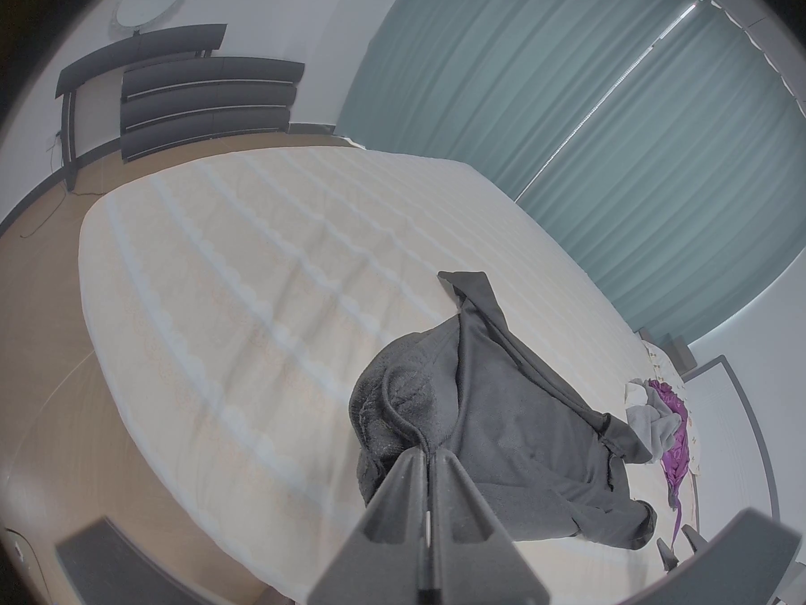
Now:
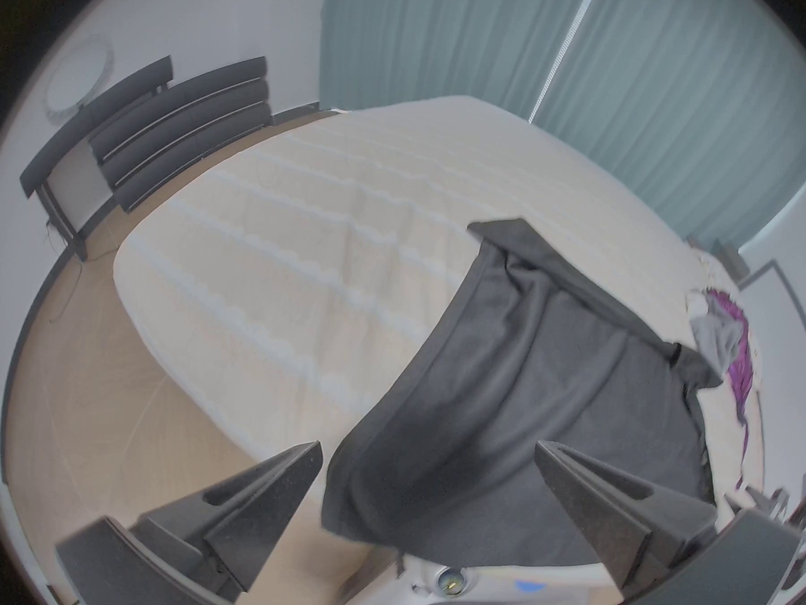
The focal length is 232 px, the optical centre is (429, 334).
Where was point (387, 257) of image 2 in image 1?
[324, 302]
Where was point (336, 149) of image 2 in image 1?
[321, 180]
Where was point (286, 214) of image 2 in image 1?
[246, 232]
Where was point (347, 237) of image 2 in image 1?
[294, 272]
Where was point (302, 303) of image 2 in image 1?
[228, 327]
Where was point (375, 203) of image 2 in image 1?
[333, 245]
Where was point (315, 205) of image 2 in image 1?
[276, 230]
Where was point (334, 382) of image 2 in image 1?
[234, 416]
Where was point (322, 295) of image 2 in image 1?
[249, 325]
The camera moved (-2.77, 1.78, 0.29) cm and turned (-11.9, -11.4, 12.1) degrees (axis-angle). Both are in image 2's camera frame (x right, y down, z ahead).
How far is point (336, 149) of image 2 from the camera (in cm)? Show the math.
Same point in image 1: (321, 180)
Lens distortion: too large to triangulate
Depth ≈ 31.8 cm
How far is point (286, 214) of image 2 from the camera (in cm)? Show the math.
Same point in image 1: (246, 232)
Lens distortion: too large to triangulate
Depth ≈ 22.8 cm
